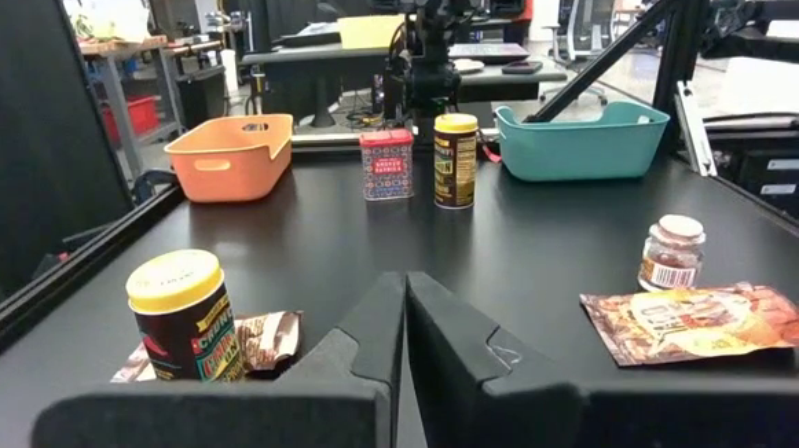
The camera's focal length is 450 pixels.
Query: Suppose each object is pasted where the other one was. Is the yellow-lidded jar seen at (176, 292) now to the left or right of the small jar seen at (671, 249)?
A: left
B: right
Result: B
Query: To swap the places of the yellow-lidded jar seen at (176, 292) and the small jar seen at (671, 249), which way in the image must the small jar seen at (671, 249) move, right or left?
A: right
B: left
Result: B
Query: If depth keying removed only the more distant of the yellow-lidded jar seen at (176, 292) and the small jar seen at (671, 249), would the small jar seen at (671, 249) disappear from the picture?
A: yes
B: no
Result: A
Query: Which direction should the small jar seen at (671, 249) be pushed, away from the camera or toward the camera, so it ends up the same distance from the lens as the yellow-lidded jar seen at (176, 292)?
A: away from the camera
B: toward the camera
Result: B
